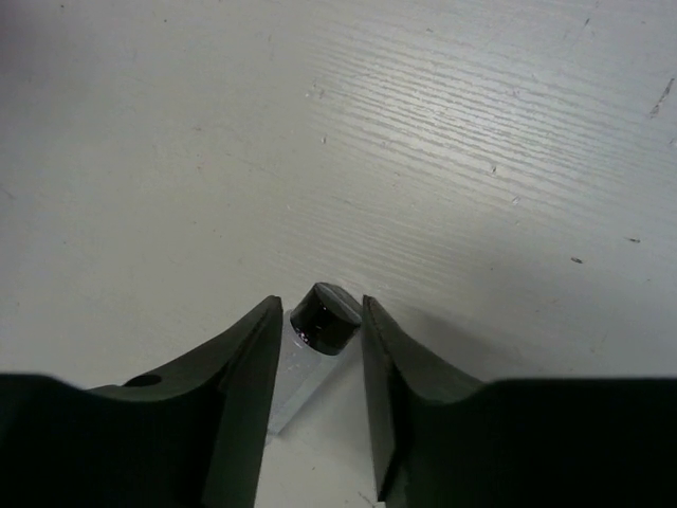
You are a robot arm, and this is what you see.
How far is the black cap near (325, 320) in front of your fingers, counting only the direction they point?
0.5 in
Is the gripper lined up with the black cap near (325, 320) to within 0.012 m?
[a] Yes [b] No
[b]
